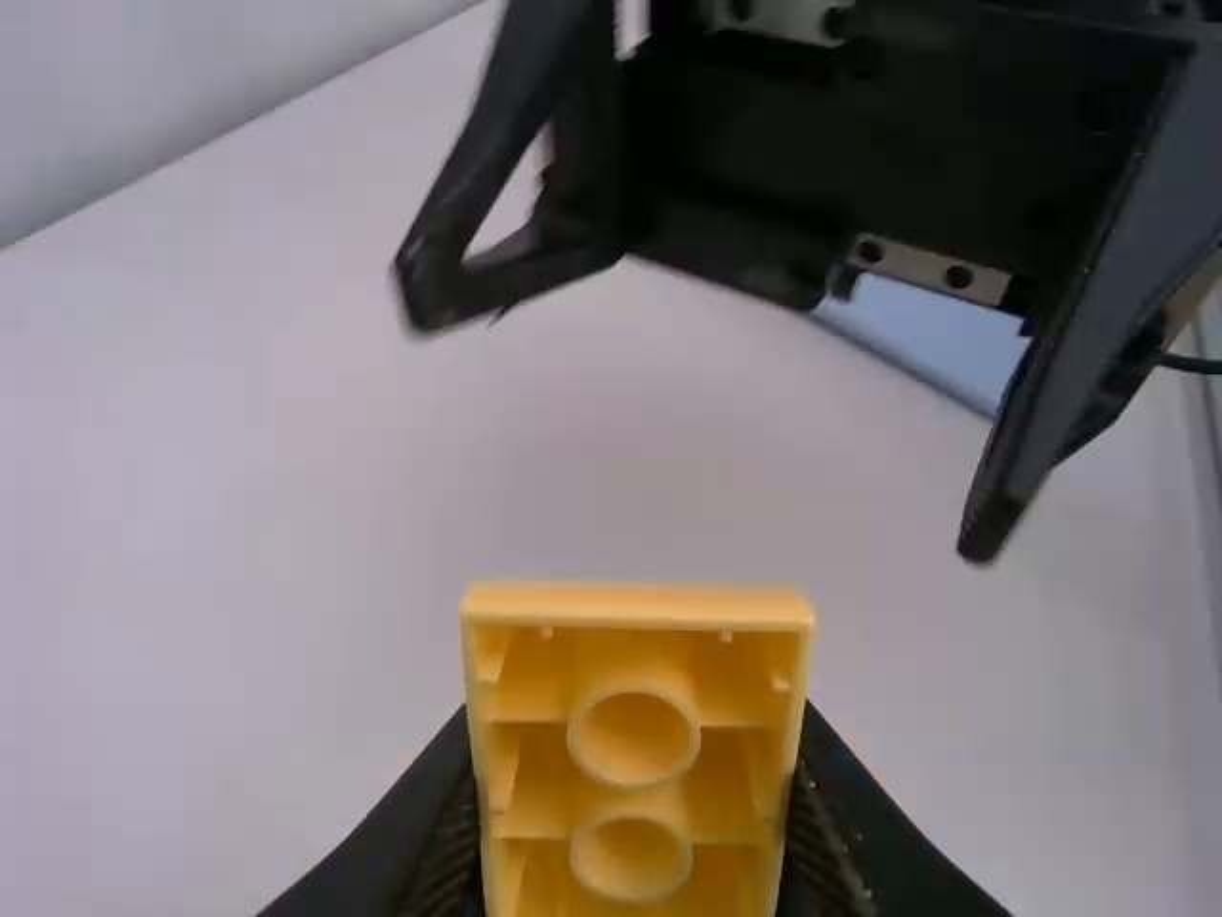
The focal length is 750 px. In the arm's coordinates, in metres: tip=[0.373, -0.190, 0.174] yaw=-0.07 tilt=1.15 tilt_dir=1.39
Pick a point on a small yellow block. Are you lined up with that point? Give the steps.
Small yellow block: pixel (634, 711)
Going straight down, the gripper lands at: (631, 736)
Offset right in the picture ≈ -0.004 m
Offset up in the picture ≈ -0.003 m
Picture right, in the arm's axes = (cos(yaw), sin(yaw)) = (cos(-0.07), sin(-0.07)) = (0.998, -0.070)
Picture up, in the arm's axes = (-sin(yaw), cos(yaw)) = (0.070, 0.998)
Move = offset right × picture right + offset up × picture up = -0.004 × (0.998, -0.070) + (-0.003) × (0.070, 0.998) = (-0.004, -0.003) m
Goal = tip + move = (0.373, -0.190) + (-0.004, -0.003) = (0.369, -0.193) m
Distance to move = √((-0.004)² + (-0.003)²) = 0.005 m
Lined up (within 0.02 m)? 0.005 < 0.02, so yes
